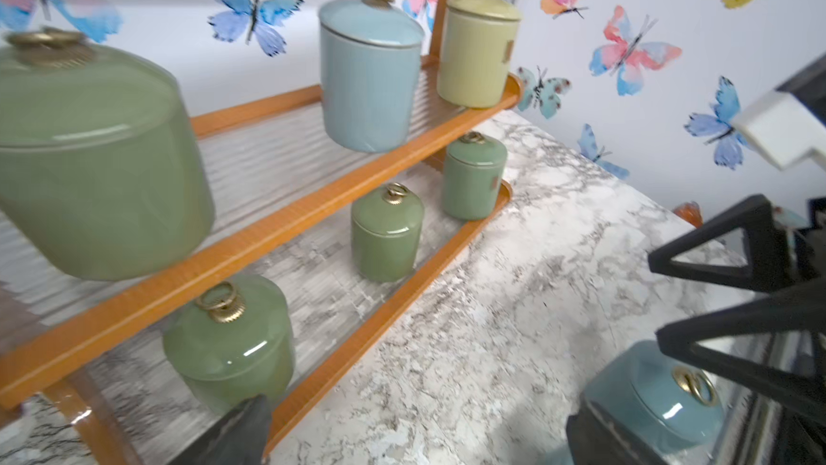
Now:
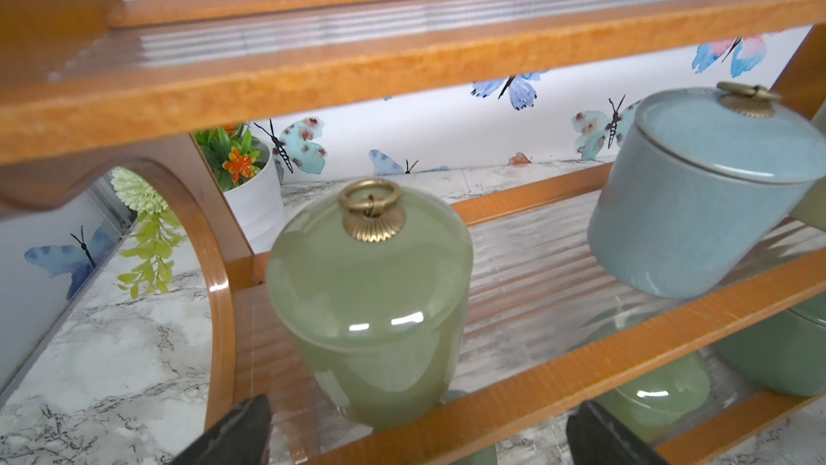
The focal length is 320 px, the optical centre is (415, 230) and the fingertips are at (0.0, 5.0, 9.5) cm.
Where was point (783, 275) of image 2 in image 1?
[441, 130]
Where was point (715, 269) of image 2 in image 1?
[394, 121]
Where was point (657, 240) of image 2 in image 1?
[357, 106]
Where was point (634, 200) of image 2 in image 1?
[338, 81]
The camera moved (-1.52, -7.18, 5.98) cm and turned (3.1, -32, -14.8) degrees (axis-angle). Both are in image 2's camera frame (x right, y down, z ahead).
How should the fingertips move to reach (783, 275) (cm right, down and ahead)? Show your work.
Match in image 1: (441, 130)
Lens distortion: small, but non-square pixels can throw off triangulation
Depth by eye ≈ 19.9 cm
Right of the camera ≈ 22.9 cm
Down from the camera ≈ 2.6 cm
Offset = (right, down, depth) - fingertips = (22.9, 2.6, 19.9) - (0.0, 5.0, 9.5) = (22.9, -2.4, 10.4) cm
Between the fingers? no
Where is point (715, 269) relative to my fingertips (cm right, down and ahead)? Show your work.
Match in image 1: (394, 121)
Lens distortion: small, but non-square pixels can throw off triangulation
Depth by eye ≈ 16.8 cm
Right of the camera ≈ 15.7 cm
Down from the camera ≈ 1.9 cm
Offset = (right, down, depth) - fingertips = (15.7, 1.9, 16.8) - (0.0, 5.0, 9.5) = (15.7, -3.1, 7.3) cm
Between the fingers? no
